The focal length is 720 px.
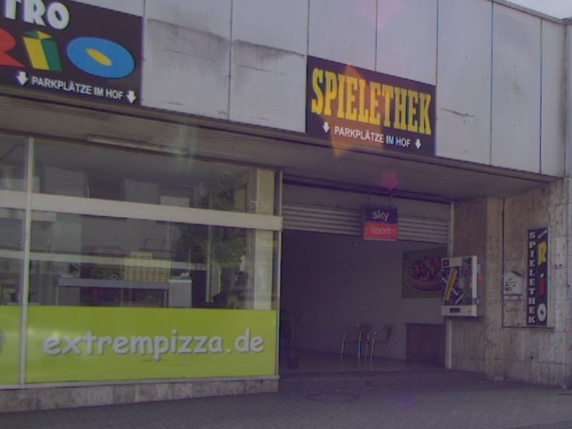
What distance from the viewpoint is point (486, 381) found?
11047 mm

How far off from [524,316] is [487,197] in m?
2.17

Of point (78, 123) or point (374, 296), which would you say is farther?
point (374, 296)

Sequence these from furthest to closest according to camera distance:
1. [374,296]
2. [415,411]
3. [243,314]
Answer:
[374,296], [243,314], [415,411]

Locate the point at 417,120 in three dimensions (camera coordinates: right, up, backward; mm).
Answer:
(1894, 1290, -10243)

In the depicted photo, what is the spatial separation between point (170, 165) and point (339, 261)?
7507 mm

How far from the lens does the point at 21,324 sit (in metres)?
9.19

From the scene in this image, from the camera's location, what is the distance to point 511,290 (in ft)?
39.2

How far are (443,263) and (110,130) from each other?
20.5 feet

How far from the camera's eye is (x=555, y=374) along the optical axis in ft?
36.2

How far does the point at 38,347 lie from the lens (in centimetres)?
921

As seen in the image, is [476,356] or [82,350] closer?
[82,350]

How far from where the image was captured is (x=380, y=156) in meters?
10.5

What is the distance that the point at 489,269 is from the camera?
1233cm

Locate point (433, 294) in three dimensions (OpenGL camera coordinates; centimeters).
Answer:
(304, -158, -1453)

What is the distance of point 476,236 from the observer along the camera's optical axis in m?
12.4

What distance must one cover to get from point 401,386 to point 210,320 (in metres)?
3.01

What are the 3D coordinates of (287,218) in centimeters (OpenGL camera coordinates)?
(5, -8, -1185)

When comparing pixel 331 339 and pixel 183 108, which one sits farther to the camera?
pixel 331 339

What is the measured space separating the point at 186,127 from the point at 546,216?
600 cm

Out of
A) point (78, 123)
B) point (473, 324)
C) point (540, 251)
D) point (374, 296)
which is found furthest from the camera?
point (374, 296)

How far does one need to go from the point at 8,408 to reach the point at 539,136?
8421mm

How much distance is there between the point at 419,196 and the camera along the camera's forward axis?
1300cm
